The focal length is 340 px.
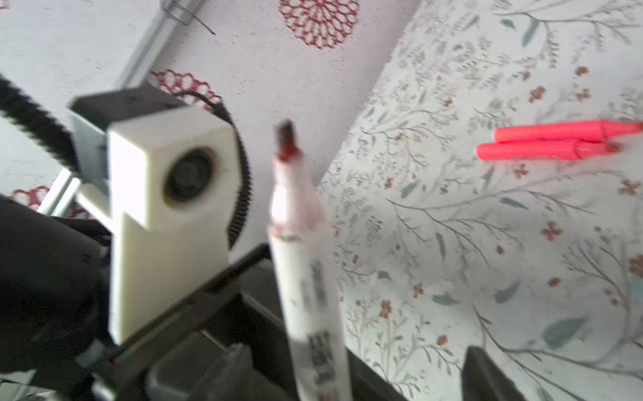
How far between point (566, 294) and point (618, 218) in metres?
0.057

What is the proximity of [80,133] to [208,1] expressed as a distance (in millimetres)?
604

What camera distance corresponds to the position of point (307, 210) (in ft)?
0.244

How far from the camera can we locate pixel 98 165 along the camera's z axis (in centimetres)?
11.4

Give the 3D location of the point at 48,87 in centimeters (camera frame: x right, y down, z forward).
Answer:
(-44.0, -17.5, 58.6)

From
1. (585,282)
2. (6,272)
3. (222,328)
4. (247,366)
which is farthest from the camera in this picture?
(585,282)

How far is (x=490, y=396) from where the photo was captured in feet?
0.246

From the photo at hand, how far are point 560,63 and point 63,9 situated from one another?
0.712 m

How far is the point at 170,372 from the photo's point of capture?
0.384ft

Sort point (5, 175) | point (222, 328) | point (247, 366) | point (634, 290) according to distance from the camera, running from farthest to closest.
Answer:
point (5, 175) → point (634, 290) → point (222, 328) → point (247, 366)

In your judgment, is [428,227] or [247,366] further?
[428,227]

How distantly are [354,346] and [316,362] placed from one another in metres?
0.301

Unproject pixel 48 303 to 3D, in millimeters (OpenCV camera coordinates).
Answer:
(-121, 42, 169)

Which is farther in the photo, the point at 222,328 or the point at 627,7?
the point at 627,7

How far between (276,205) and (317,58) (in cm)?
67.6

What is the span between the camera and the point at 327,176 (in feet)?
2.148

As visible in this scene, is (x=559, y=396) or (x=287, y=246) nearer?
(x=287, y=246)

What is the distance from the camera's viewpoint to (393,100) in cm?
55.5

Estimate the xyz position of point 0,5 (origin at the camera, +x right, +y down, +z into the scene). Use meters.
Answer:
(-0.481, -0.280, 0.544)

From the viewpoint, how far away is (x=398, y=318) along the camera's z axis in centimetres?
33.4

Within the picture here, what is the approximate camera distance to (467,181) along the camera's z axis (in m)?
0.328

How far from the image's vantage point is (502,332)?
23.7cm

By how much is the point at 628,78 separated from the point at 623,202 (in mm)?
98
